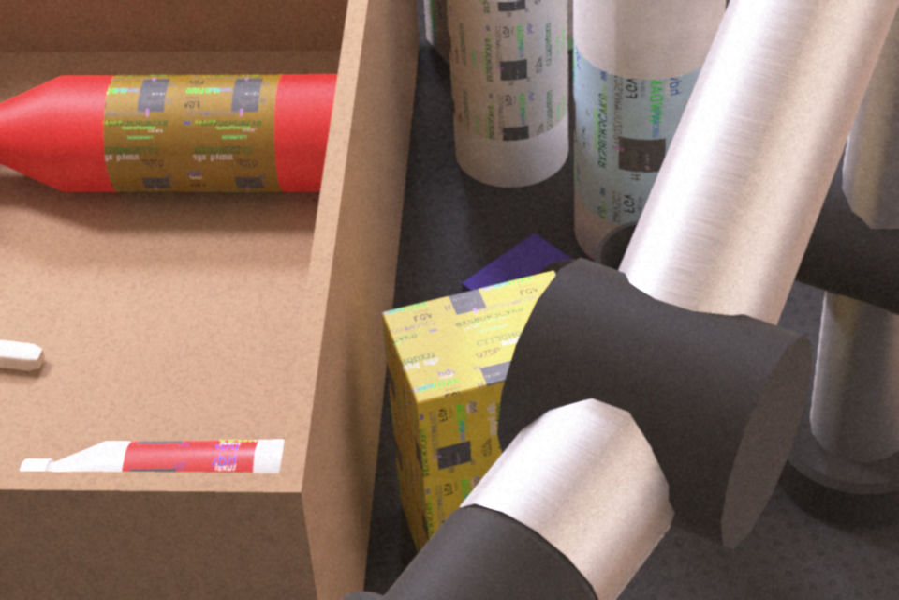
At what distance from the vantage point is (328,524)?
36.96 inches

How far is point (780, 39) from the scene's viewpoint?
2.132 ft

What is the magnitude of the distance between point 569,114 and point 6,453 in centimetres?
45.2

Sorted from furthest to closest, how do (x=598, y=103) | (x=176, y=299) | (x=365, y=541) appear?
1. (x=176, y=299)
2. (x=598, y=103)
3. (x=365, y=541)

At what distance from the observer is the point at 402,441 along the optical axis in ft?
3.46

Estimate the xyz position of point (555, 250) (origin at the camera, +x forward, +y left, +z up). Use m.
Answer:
(1.226, -0.065, 0.030)

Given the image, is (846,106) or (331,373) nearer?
(846,106)

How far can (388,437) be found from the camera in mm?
1163

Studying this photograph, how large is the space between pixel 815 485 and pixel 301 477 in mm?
351

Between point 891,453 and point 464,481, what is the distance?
24.4 cm

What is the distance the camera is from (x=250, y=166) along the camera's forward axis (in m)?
1.27

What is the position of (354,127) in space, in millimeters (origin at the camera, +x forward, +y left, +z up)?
(1038, 50, 90)

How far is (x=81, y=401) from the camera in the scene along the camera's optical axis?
3.908 ft

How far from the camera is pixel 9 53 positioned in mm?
1440

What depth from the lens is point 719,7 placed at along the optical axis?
1132 mm

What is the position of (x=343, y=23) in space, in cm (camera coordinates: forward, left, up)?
(140.7, 7.5, 19.5)

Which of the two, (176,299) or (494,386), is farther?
(176,299)

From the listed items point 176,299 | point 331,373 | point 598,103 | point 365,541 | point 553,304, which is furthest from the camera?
point 176,299

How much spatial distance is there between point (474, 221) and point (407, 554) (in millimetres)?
274

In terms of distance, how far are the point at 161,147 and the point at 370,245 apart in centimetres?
21.9

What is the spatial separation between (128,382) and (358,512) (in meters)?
0.21

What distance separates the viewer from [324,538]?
0.93 m
